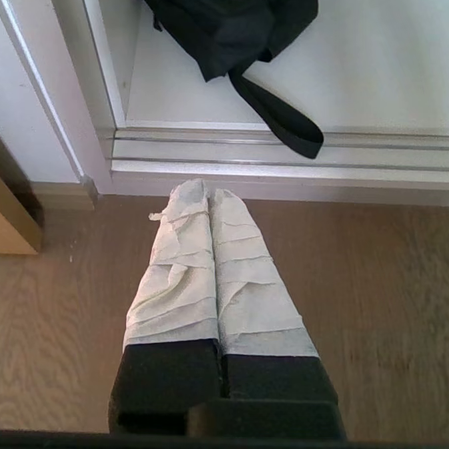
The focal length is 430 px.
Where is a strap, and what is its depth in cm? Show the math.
Pixel: (293, 127)
Edge pixels: (231, 70), (318, 151)
Apparent size = sqrt((318 - 231)^2 + (151 - 70)^2) = 119 px
Real size ≈ 21.1 cm
Distance = focal length * real size / apparent size = 430 * 21.1 / 119 = 76.2 cm
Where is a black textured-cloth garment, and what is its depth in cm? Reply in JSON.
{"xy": [234, 13], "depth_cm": 71.3}
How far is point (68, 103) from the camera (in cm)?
57.6
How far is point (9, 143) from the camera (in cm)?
64.7
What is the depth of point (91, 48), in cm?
60.2
